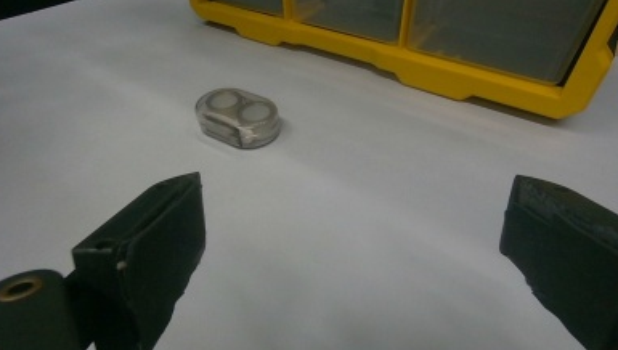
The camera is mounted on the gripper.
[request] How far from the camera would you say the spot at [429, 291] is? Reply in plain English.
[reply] From where the picture was taken, the spot at [429, 291] is about 16.1 cm away.
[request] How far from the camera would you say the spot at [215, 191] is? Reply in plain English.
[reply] From where the picture was taken, the spot at [215, 191] is about 21.5 cm away.
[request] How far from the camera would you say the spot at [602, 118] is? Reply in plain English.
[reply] From where the picture was taken, the spot at [602, 118] is about 24.7 cm away.
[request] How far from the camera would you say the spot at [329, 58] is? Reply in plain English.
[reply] From where the picture was taken, the spot at [329, 58] is about 33.4 cm away.
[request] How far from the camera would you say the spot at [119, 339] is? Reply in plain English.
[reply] From where the picture was taken, the spot at [119, 339] is about 6.5 cm away.
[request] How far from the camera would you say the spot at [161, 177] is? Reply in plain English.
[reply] From where the picture was taken, the spot at [161, 177] is about 22.7 cm away.
